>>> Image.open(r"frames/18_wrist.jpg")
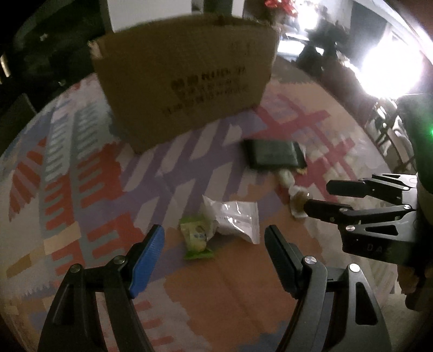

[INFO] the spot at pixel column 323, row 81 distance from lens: 44.2cm
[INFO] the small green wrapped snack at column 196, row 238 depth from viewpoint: 16.4cm
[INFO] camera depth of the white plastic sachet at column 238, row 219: 16.8cm
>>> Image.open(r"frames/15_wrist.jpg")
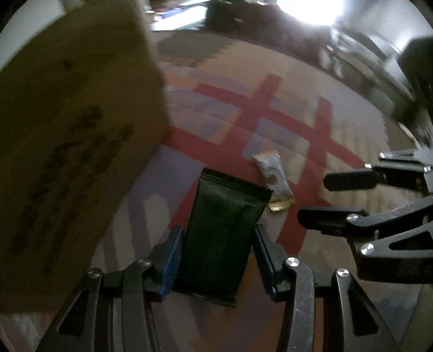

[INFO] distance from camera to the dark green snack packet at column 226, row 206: 12.0cm
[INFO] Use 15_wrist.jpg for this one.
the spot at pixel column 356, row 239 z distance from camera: 6.2cm
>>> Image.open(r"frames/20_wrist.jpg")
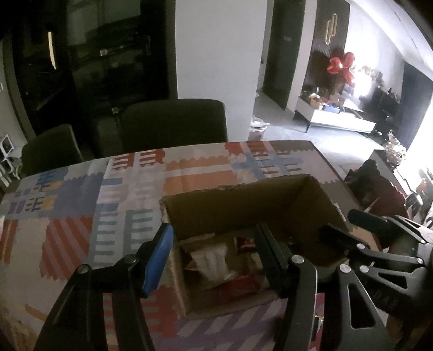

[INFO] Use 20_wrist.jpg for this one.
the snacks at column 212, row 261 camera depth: 25.2cm
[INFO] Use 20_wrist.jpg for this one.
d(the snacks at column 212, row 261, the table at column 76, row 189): 44.0cm
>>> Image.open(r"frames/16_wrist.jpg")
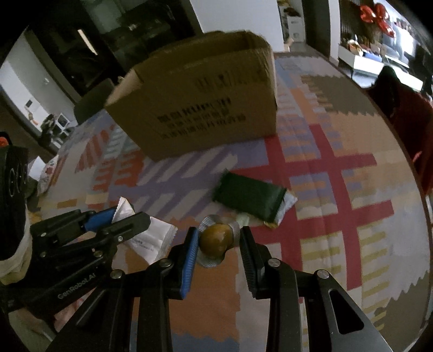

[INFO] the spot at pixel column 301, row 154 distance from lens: 22.9cm
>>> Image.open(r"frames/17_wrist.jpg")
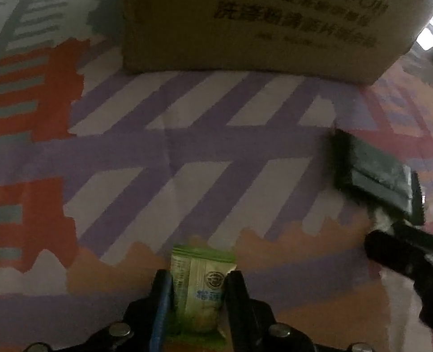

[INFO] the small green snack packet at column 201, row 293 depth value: 10.9cm
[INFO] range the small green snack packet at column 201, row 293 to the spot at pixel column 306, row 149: 11.6cm
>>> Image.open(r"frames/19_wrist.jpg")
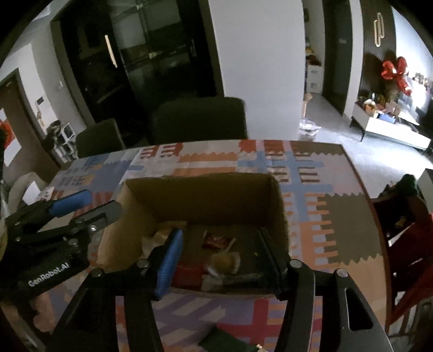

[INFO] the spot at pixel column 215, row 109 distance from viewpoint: 53.5cm
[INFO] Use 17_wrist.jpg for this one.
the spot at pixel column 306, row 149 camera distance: 17.7cm
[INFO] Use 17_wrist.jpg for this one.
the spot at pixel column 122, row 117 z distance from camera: 15.6cm
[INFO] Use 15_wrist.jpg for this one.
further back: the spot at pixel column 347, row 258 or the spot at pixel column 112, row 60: the spot at pixel column 347, row 258
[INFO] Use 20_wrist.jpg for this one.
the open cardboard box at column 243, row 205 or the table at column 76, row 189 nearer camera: the open cardboard box
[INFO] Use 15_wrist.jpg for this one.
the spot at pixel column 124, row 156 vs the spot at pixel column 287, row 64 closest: the spot at pixel column 124, row 156
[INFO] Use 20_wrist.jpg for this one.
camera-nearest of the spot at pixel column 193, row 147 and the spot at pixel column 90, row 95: the spot at pixel column 193, row 147
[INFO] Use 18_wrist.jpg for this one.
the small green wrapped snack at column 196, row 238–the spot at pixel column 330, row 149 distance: 27.1cm
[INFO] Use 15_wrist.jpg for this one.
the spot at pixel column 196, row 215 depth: 11.8cm
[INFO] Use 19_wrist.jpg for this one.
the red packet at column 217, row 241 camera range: 28.9cm
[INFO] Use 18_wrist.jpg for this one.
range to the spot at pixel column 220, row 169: 21.3cm
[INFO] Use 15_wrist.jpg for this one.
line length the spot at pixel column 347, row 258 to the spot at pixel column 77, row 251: 25.7cm
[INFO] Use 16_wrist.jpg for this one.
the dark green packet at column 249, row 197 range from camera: 20.7cm
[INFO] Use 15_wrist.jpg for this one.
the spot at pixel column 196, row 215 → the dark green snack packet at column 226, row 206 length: 2.1cm
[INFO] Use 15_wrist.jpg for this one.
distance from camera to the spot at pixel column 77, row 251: 11.0cm
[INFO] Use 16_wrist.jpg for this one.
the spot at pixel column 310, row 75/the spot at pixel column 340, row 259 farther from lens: the spot at pixel column 310, row 75
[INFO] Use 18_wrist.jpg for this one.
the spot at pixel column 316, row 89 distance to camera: 34.0cm
